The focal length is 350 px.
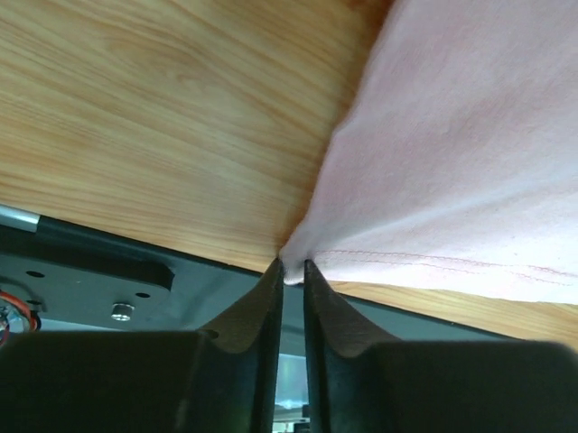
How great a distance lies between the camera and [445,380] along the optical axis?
0.101 ft

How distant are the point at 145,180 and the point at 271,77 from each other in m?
0.05

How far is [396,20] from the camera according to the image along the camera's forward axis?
6.2 cm

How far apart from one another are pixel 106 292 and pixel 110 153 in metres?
0.09

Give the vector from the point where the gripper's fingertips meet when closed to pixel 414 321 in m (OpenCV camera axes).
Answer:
(0.075, 0.043, 0.068)

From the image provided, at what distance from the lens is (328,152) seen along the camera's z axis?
3.63 inches

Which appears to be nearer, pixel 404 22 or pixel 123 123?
pixel 404 22

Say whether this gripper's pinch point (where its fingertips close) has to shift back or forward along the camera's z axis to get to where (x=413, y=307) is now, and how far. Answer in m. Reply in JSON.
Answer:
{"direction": "forward", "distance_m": 0.052}

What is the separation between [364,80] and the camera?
0.242ft

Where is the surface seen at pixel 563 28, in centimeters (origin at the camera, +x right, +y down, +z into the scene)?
(4.8, -3.4, 6.3)

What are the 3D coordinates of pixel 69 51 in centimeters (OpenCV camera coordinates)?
(-4.4, -3.3, 6.8)

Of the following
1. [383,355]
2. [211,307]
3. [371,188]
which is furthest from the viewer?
[211,307]

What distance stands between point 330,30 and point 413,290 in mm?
144

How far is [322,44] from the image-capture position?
0.07 metres

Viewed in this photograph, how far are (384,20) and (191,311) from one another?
0.18 m

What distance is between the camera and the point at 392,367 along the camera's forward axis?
0.109 ft

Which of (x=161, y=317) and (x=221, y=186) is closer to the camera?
(x=221, y=186)

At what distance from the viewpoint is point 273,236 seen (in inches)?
5.16

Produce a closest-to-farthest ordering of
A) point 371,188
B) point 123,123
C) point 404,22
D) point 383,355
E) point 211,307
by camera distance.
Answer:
point 383,355, point 404,22, point 123,123, point 371,188, point 211,307

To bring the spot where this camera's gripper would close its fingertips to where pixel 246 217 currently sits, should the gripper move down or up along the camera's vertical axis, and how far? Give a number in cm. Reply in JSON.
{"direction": "up", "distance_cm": 2.1}

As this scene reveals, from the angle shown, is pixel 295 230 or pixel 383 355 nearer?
pixel 383 355

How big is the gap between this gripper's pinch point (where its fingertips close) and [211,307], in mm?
66

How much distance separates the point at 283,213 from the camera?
11.7cm

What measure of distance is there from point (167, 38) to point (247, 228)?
72 mm

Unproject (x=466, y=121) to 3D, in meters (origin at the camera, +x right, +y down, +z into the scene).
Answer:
(0.041, -0.023, 0.083)

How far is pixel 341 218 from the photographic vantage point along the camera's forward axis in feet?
0.39
